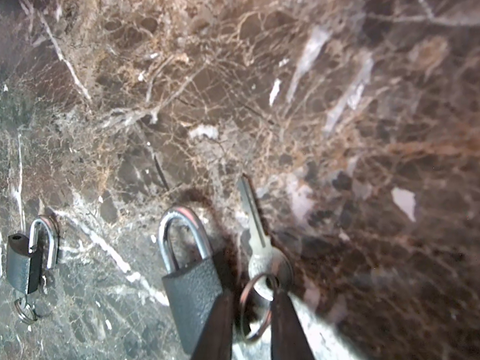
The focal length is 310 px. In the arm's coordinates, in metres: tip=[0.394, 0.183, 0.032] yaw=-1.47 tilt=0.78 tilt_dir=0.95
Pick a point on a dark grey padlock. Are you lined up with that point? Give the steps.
Dark grey padlock: pixel (189, 291)
Going straight down, the gripper lands at: (271, 290)
Error right in the image ≈ -0.027 m
Error up in the image ≈ -0.003 m
Image right, in the arm's axes = (cos(yaw), sin(yaw)) = (cos(-1.47), sin(-1.47)) = (0.101, -0.995)
Image up, in the arm's axes = (-sin(yaw), cos(yaw)) = (0.995, 0.101)
Move = error right × image right + error up × image up = -0.027 × (0.101, -0.995) + (-0.003) × (0.995, 0.101) = (-0.006, 0.027) m
Goal = tip + move = (0.394, 0.183) + (-0.006, 0.027) = (0.388, 0.210) m
Distance to move = √((-0.006)² + 0.027²) = 0.028 m
Lined up (within 0.02 m)? 0.028 ≥ 0.02, so no
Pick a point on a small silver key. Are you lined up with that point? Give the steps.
Small silver key: pixel (252, 225)
Going straight down, the gripper lands at: (271, 290)
Error right in the image ≈ -0.006 m
Error up in the image ≈ 0.021 m
Image right, in the arm's axes = (cos(yaw), sin(yaw)) = (cos(-1.47), sin(-1.47)) = (0.101, -0.995)
Image up, in the arm's axes = (-sin(yaw), cos(yaw)) = (0.995, 0.101)
Move = error right × image right + error up × image up = -0.006 × (0.101, -0.995) + 0.021 × (0.995, 0.101) = (0.020, 0.008) m
Goal = tip + move = (0.394, 0.183) + (0.020, 0.008) = (0.414, 0.191) m
Distance to move = √(0.020² + 0.008²) = 0.022 m
Lined up (within 0.02 m)? 0.022 ≥ 0.02, so no
